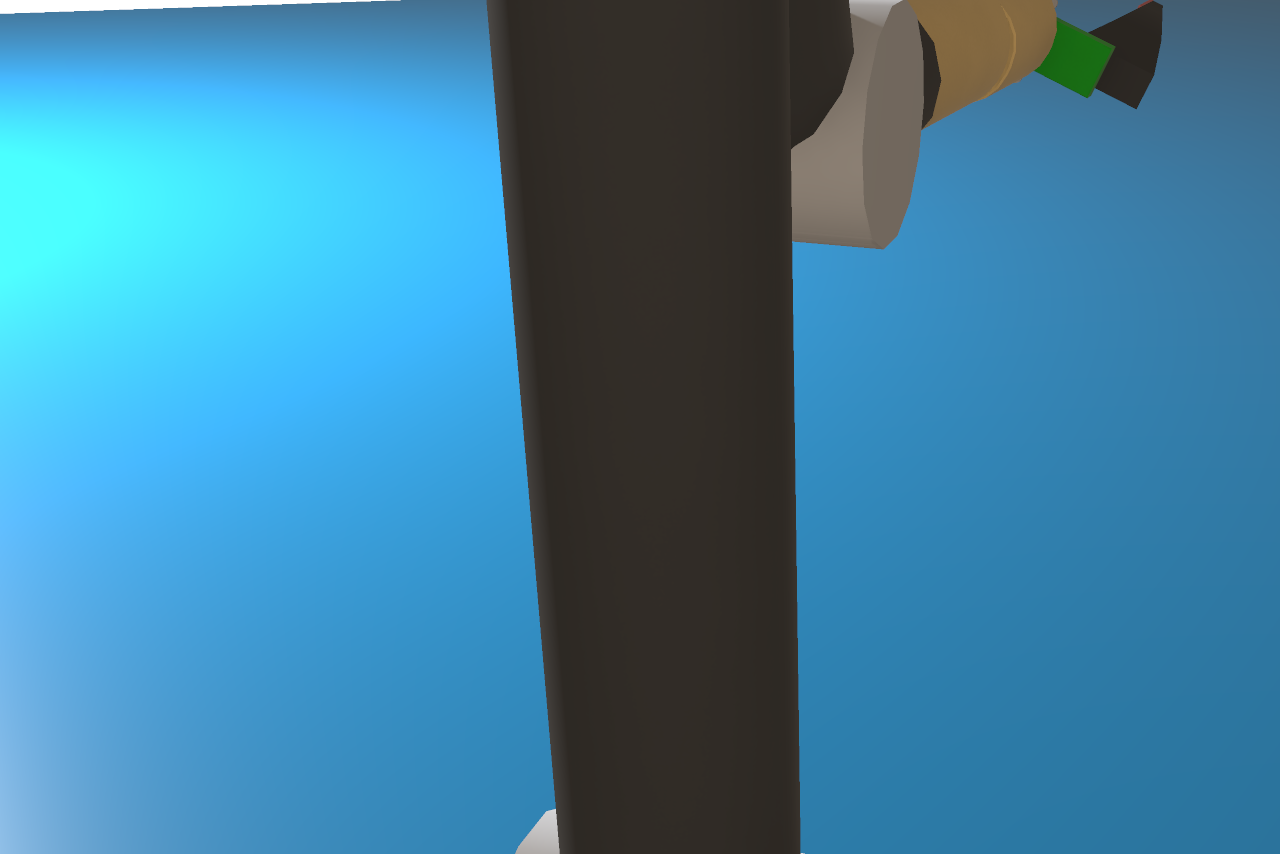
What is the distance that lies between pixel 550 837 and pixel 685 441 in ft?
0.410

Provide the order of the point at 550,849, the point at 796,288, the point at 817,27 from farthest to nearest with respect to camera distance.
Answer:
1. the point at 796,288
2. the point at 817,27
3. the point at 550,849

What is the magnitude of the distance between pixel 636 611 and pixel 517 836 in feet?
1.179

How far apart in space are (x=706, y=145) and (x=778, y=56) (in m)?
0.021

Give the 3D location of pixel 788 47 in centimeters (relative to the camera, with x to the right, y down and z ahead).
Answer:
(2.5, -6.4, 31.0)

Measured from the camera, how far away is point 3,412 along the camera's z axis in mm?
1112

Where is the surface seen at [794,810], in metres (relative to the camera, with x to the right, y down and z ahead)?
(0.032, 0.079, 0.376)

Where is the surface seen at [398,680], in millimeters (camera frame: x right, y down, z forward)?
(-104, 109, 786)

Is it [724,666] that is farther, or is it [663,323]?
[724,666]

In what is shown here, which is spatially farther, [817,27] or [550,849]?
[817,27]

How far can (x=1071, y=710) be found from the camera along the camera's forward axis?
755 millimetres

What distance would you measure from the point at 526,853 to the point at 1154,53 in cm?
42.7

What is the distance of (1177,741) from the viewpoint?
2.398 ft

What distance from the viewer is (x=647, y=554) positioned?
330 millimetres

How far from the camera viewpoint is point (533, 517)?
0.346 meters

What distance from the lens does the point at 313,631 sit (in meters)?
0.831

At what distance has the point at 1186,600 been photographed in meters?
0.850

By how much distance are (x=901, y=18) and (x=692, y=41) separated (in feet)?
0.700

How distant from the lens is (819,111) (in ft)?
1.522

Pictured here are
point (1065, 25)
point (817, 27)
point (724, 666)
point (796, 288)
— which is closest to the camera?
point (724, 666)

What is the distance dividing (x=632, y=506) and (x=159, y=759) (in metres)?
0.459

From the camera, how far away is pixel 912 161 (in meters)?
0.521
